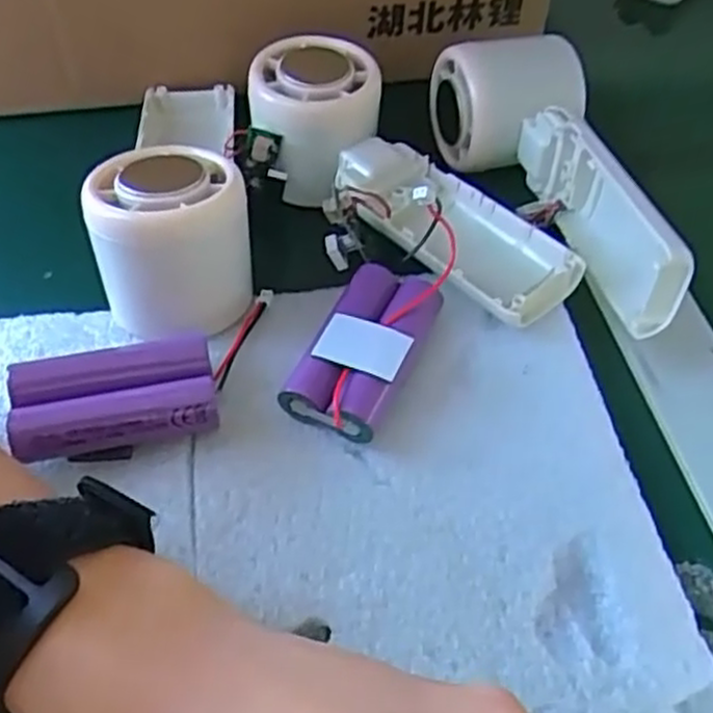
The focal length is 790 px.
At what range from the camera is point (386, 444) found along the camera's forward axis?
272 mm

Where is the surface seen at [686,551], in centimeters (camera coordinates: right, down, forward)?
(10.9, 6.4, 26.1)

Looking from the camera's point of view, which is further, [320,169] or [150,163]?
[320,169]

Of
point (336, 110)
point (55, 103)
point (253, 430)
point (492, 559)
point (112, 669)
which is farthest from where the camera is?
point (55, 103)

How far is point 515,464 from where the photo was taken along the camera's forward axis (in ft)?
0.887

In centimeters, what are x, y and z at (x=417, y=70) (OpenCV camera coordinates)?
(3.3, -15.6, 43.2)

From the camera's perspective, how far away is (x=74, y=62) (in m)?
0.374

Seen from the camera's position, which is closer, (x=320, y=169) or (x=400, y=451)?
(x=400, y=451)

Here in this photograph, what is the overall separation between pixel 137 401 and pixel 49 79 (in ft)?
0.663

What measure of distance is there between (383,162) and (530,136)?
2.59 inches

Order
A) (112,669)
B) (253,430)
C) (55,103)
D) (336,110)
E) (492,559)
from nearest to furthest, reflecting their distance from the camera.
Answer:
(112,669) < (492,559) < (253,430) < (336,110) < (55,103)

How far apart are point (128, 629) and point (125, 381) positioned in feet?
0.342

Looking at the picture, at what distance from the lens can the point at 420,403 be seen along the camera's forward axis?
0.922 feet

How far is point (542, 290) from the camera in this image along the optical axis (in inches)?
11.68

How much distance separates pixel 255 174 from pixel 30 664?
8.84 inches

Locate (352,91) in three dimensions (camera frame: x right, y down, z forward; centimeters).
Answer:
(-0.2, -11.1, 33.2)

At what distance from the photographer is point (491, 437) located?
0.909 feet

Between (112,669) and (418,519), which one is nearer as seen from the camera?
(112,669)

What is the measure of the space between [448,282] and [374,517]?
94mm

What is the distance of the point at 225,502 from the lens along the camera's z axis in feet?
0.838

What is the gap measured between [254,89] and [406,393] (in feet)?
0.489

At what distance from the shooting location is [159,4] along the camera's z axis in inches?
15.51

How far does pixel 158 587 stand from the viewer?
0.631 feet
